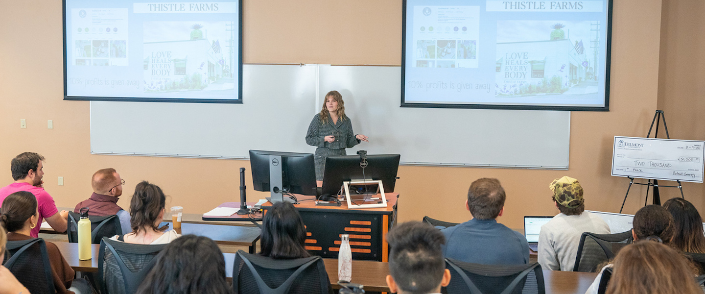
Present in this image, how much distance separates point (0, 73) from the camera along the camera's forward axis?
569 centimetres

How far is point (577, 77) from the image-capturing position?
15.9 ft

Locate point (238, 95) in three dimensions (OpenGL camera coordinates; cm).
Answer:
(-122, 55, -525)

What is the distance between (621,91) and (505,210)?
5.32 ft

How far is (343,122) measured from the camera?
4898 mm

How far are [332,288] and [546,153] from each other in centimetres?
361

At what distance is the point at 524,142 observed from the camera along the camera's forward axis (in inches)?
195

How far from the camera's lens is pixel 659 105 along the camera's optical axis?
506 cm

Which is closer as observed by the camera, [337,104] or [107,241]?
[107,241]

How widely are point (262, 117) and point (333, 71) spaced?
0.92m

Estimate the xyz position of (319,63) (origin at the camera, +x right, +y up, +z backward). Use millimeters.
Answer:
(-344, 865, -5113)

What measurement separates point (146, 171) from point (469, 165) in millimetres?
3571

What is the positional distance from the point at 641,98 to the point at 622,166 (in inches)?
28.2

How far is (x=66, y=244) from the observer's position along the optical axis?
2.63 m

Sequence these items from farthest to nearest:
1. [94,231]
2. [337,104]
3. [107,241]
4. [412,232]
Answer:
[337,104]
[94,231]
[107,241]
[412,232]

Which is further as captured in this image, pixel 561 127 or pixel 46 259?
pixel 561 127

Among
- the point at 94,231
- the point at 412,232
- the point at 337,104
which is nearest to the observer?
the point at 412,232

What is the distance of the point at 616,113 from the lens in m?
4.85

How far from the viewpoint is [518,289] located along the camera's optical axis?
5.77 ft

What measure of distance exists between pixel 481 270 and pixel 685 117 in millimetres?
4508

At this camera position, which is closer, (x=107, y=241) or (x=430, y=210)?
(x=107, y=241)

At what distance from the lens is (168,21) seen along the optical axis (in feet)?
17.4

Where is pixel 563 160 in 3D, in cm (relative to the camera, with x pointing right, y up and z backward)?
(212, -14, -494)
